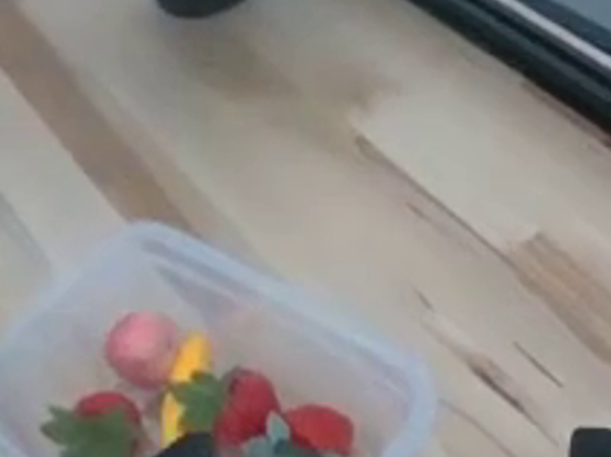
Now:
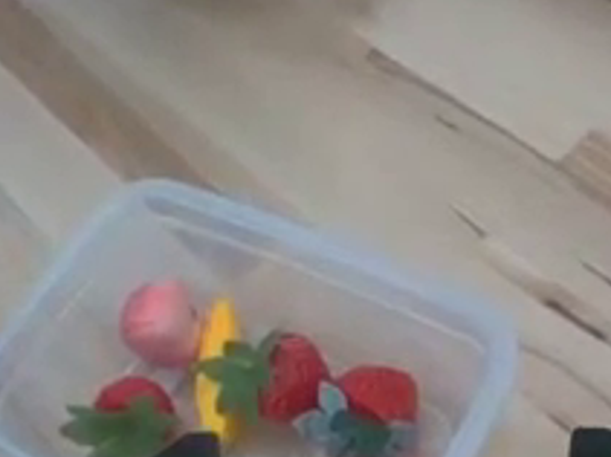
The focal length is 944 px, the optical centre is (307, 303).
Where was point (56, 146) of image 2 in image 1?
[71, 185]
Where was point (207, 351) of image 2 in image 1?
[177, 376]
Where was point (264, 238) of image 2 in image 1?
[239, 285]
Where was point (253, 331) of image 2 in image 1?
[218, 364]
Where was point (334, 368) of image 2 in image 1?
[283, 403]
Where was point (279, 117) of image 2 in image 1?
[270, 185]
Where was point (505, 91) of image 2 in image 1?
[469, 188]
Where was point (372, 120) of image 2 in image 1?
[350, 198]
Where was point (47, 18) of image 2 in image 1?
[80, 74]
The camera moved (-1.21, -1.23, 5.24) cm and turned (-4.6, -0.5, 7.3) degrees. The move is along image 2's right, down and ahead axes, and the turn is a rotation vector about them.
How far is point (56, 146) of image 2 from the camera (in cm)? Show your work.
Match in image 1: (71, 185)
Lens distortion: small
With the camera's turn undone = (71, 185) rotated by (4.6, 0.5, -7.3) degrees = (59, 139)
Disparity in y = 139 - 146 = -7 px, too small to triangulate
Depth by eye: about 46.3 cm
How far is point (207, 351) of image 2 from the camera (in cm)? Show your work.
Match in image 1: (177, 376)
Lens distortion: small
With the camera's turn undone = (177, 376) rotated by (4.6, 0.5, -7.3) degrees = (191, 316)
Disparity in y = 316 - 351 = -35 px
Pixels from centre = 316 - 303 = 13 px
Depth = (focal length * move down - pixels from centre * move ahead) / disparity = (944 * (-1.23) - 13 * 5.24) / (-35) = (-1161.12 - 68.12) / (-35) = -1229.24 / (-35) = 35.1 cm
